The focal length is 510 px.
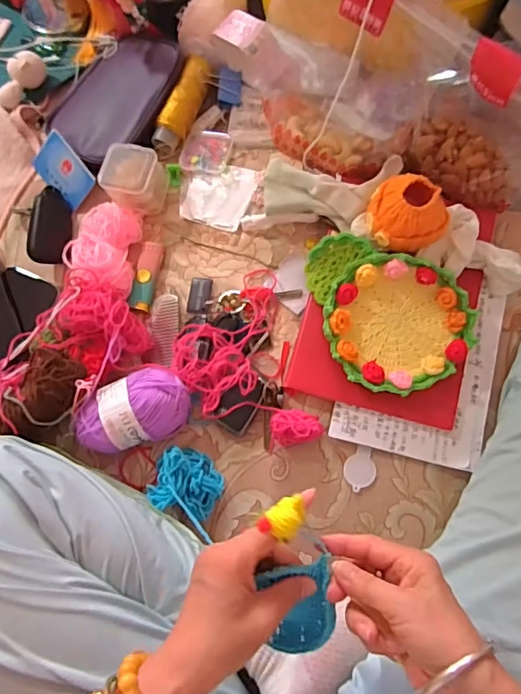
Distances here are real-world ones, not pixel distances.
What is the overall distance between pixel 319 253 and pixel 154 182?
0.204 meters

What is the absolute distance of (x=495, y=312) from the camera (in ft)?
1.809

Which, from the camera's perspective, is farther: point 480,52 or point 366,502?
point 366,502

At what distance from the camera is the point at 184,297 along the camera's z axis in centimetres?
58.4

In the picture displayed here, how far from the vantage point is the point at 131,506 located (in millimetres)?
467

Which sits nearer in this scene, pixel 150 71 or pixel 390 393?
pixel 390 393

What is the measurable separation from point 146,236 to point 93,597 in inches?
14.97

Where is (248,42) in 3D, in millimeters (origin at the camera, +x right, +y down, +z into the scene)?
(-14, -350, 588)

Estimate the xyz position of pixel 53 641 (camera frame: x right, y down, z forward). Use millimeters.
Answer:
(-156, 222, 386)

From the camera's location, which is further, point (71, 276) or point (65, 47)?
point (65, 47)

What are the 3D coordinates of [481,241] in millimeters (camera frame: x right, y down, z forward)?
(242, -116, 559)

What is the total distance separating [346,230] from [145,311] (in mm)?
240

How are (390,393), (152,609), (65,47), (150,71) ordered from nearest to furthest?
(152,609) < (390,393) < (150,71) < (65,47)

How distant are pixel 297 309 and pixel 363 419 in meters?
0.140

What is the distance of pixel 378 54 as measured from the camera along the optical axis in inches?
23.30

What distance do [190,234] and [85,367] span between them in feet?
0.643

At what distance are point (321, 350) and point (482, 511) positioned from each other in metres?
0.211

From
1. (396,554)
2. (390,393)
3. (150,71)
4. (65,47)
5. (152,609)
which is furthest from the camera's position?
(65,47)

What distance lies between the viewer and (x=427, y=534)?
51.6cm

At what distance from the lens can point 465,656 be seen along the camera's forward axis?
314 mm

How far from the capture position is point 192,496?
0.504 meters

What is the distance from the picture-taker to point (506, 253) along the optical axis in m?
0.548

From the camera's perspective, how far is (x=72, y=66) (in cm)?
67.5
